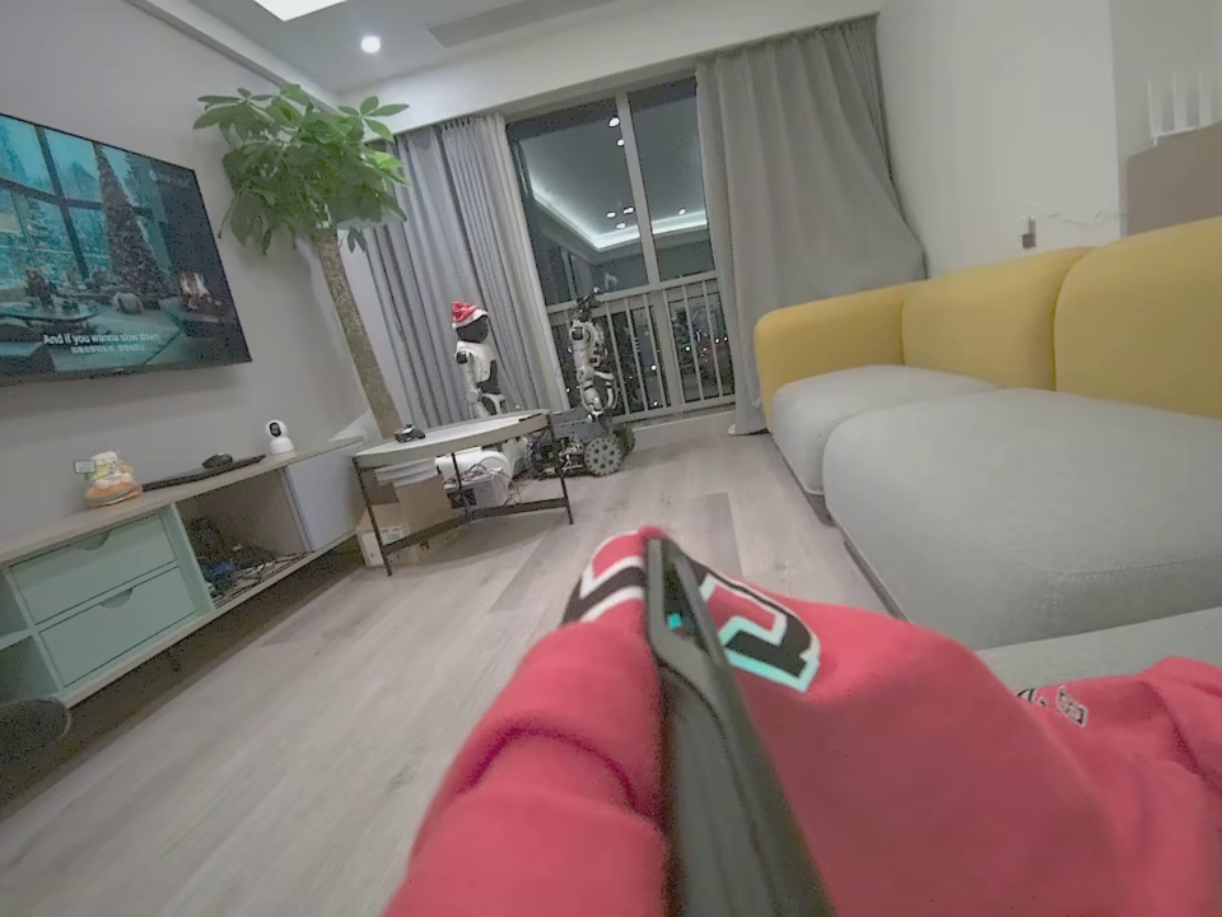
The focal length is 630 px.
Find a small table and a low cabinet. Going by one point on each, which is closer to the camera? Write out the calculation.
Small table: at (458, 441), depth ≈ 223.1 cm
Low cabinet: at (80, 562), depth ≈ 148.1 cm
Depths: 148.1 < 223.1
Closer to the camera: low cabinet
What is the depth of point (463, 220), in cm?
373.7
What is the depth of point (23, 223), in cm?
174.9
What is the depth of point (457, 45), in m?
3.49
